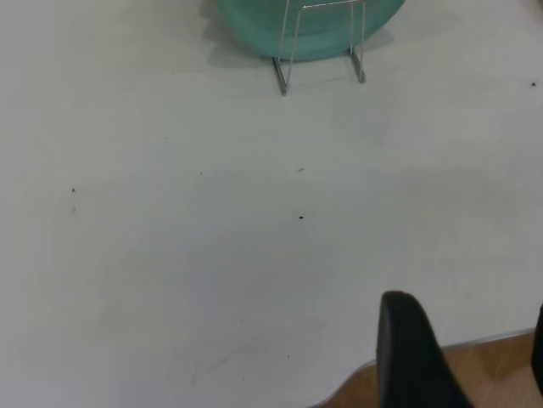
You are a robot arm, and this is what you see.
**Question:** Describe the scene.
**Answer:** A mostly bare white surface fills the view, with a green rounded object and a thin metal wire stand at the top edge. Dark gripper fingers show at the lower right, over a brown area beyond the white surface's edge.

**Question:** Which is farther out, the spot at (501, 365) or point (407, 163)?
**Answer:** It would be point (407, 163).

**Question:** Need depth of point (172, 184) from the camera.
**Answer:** Around 502 millimetres.

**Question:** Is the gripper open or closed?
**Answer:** It looks open.

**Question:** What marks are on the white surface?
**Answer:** Small dark specks and faint scuffs.

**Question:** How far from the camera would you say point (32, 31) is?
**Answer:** It's roughly 587 millimetres from the lens.

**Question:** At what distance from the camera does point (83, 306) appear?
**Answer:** The camera is 448 millimetres from point (83, 306).

